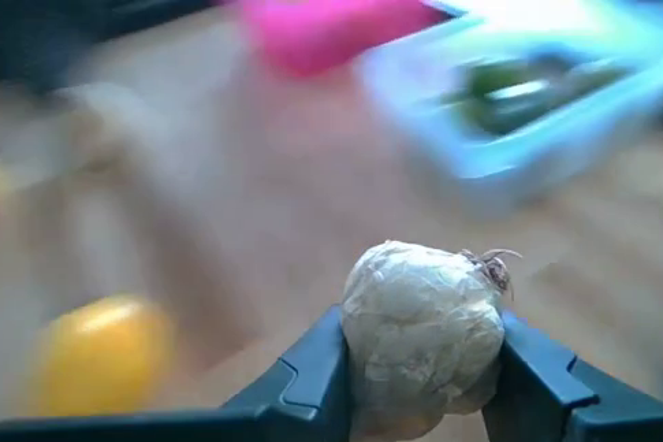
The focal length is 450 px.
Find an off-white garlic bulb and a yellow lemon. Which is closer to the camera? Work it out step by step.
Off-white garlic bulb: pixel (421, 322), depth ≈ 8.2 cm
Yellow lemon: pixel (103, 368), depth ≈ 18.5 cm
Compare the depths: 8.2 < 18.5
Closer: off-white garlic bulb
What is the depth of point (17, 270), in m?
0.278
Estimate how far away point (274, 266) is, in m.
0.266
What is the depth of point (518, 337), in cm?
8.5
